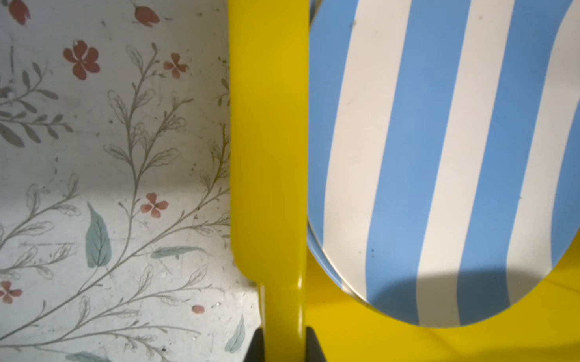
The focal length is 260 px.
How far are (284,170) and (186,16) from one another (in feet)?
0.421

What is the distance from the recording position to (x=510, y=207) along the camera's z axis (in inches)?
6.27

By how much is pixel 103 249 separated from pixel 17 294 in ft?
0.160

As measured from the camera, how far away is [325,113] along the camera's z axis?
4.83 inches

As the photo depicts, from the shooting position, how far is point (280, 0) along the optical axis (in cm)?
6.7

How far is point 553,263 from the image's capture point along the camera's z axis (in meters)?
0.166

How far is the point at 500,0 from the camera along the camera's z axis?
0.145 m

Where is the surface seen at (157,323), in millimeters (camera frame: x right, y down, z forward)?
(-84, 85, 163)

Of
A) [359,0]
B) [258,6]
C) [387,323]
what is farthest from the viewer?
[387,323]

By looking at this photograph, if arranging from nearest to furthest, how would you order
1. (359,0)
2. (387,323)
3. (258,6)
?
1. (258,6)
2. (359,0)
3. (387,323)

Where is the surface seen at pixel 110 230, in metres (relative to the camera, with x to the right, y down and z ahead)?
(-0.104, 0.027, 0.150)

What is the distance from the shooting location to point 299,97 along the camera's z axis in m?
0.068

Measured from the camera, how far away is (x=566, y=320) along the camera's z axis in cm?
15.8

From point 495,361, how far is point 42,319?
241 millimetres

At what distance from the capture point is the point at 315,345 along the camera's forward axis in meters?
0.081

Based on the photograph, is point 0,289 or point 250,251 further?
point 0,289

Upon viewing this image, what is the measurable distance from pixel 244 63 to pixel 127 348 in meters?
0.180

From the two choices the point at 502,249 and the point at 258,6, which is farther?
the point at 502,249

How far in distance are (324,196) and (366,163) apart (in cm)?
2.7

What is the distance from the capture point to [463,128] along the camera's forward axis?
147 millimetres

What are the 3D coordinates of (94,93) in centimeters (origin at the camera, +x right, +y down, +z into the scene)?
(-10.5, -4.3, 14.1)

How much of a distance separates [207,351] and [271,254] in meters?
0.145
